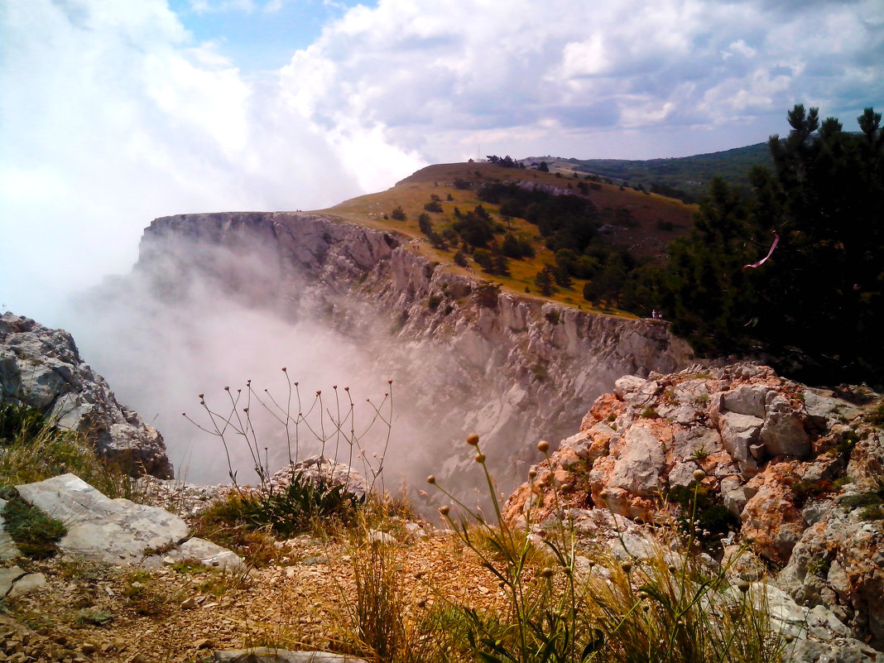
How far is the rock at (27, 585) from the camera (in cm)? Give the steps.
Opposite edges: (7, 594), (46, 581)
True size ≈ 23.3 cm
Apparent size = √((46 − 7)² + (594 − 581)²) = 41 px
Focal length ≈ 510 px
Distance = focal length × true size / apparent size = 510 × 23.3 / 41 = 289.8 cm
